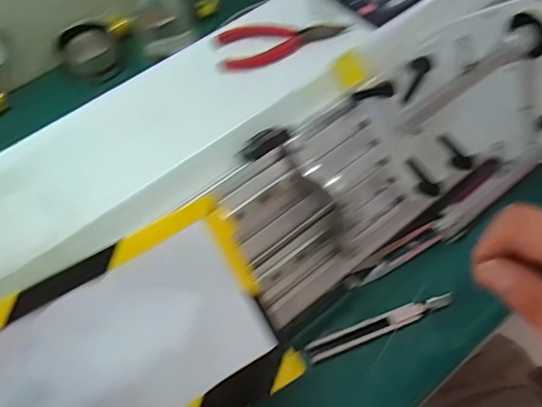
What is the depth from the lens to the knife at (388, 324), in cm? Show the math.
Edge pixels: (307, 355), (453, 295)
Real span across the view ~ 13.9 cm
Apparent span = sqrt((453 - 307)**2 + (355 - 295)**2) = 158 px
Focal length ~ 470 px
Depth = focal length * real span / apparent span = 470 * 13.9 / 158 = 41.3 cm
